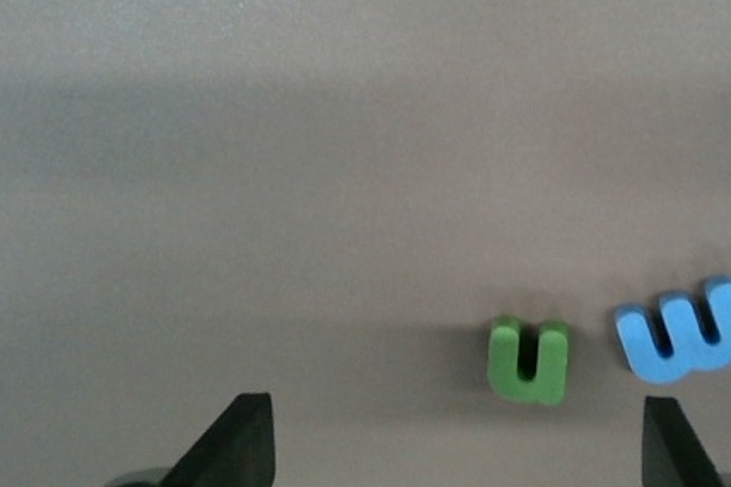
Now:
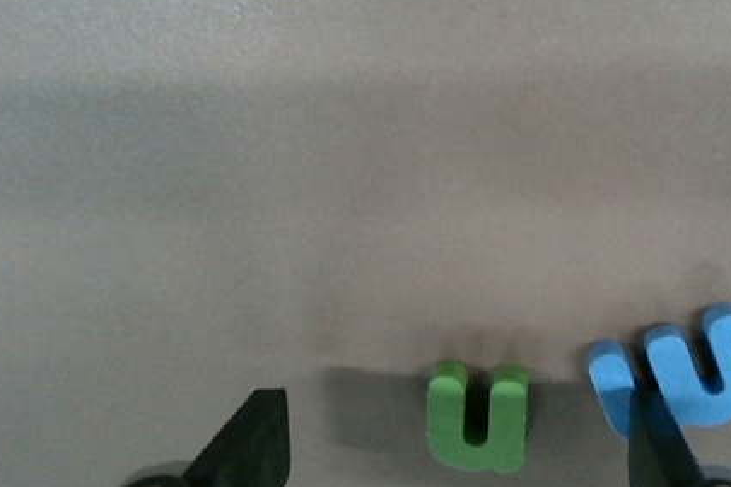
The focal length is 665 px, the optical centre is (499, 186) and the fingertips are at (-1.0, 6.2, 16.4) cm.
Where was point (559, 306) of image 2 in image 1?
[592, 275]
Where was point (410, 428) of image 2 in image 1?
[472, 369]
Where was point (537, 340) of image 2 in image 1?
[575, 301]
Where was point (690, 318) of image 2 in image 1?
[696, 286]
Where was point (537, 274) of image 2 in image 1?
[577, 249]
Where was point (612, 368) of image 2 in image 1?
[634, 324]
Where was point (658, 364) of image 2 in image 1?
[670, 322]
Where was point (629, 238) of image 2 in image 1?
[650, 223]
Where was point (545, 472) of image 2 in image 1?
[579, 405]
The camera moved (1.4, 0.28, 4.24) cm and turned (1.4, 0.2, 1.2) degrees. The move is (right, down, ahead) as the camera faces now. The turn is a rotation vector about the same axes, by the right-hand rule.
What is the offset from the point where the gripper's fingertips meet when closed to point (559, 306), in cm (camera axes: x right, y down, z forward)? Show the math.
Same point in image 1: (592, 275)
Lens distortion: small
Without the rotation = (592, 275) rotated by (-1.4, -0.2, -1.2) degrees = (592, 290)
Shift in x = 592 - 559 = 33 px
Pixels from centre = 592 - 499 = 93 px
Depth = (focal length × move right - pixels from centre × move ahead) / shift = (665 × 1.4 - 93 × 4.24) / 33 = (931 - 394.32) / 33 = 536.68 / 33 = 16.3 cm
Right of the camera = (x - centre x) × depth / focal length = (559 - 499) × 16.3 / 665 = 1.5 cm
Down from the camera = (y - centre y) × depth / focal length = (306 - 186) × 16.3 / 665 = 2.9 cm
From the fingertips = (right, down, depth) - fingertips = (1.5, 2.9, 16.3) - (-1.0, 6.2, 16.4) = (2.5, -3.3, -0.1) cm
Is that point where the fingertips would close? no
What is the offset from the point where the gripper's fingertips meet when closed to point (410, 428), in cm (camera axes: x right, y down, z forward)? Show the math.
Same point in image 1: (472, 369)
Lens distortion: small
Without the rotation = (472, 369) rotated by (-1.4, -0.2, -1.2) degrees = (474, 387)
Shift in x = 474 - 410 = 64 px
Pixels from centre = 474 - 499 = -25 px
Depth = (focal length × move right - pixels from centre × move ahead) / shift = (665 × 1.4 - (-25) × 4.24) / 64 = (931 - (-106)) / 64 = 1037 / 64 = 16.2 cm
Right of the camera = (x - centre x) × depth / focal length = (410 - 499) × 16.2 / 665 = -2.2 cm
Down from the camera = (y - centre y) × depth / focal length = (428 - 186) × 16.2 / 665 = 5.9 cm
From the fingertips = (right, down, depth) - fingertips = (-2.2, 5.9, 16.2) - (-1.0, 6.2, 16.4) = (-1.2, -0.3, -0.2) cm
Is that point where the fingertips would close? yes
